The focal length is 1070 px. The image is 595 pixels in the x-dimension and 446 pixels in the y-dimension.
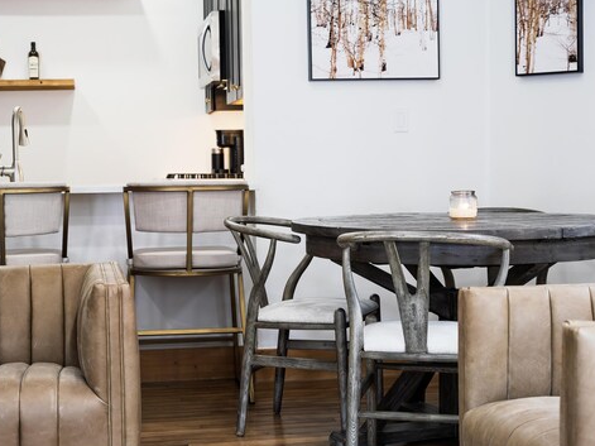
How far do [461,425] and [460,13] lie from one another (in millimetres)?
2840

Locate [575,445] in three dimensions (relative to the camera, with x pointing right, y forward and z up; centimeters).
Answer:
(50, 193, -40)

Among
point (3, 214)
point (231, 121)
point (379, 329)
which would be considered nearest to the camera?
point (379, 329)

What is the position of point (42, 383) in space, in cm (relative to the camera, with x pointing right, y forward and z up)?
(-68, 286, -43)

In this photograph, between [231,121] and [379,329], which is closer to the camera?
[379,329]

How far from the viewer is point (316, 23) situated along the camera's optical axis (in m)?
4.87

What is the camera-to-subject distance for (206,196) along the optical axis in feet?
15.1

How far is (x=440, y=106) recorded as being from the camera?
197 inches

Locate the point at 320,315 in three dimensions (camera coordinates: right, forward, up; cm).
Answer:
(8, 389, -33)

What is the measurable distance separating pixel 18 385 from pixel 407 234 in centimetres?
120

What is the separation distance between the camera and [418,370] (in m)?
3.52

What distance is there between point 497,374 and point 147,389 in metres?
2.64

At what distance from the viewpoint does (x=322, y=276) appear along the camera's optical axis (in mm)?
4933

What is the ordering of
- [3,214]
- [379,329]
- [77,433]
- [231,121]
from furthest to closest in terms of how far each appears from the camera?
1. [231,121]
2. [3,214]
3. [379,329]
4. [77,433]

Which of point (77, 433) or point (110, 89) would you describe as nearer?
point (77, 433)

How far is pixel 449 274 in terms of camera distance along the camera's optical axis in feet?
15.0

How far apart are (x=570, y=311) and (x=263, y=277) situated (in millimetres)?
1760

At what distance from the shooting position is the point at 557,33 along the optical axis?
470 centimetres

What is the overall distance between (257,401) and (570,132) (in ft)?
5.93

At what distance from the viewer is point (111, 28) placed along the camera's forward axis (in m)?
6.97

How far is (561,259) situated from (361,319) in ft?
2.18

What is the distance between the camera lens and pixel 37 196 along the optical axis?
175 inches
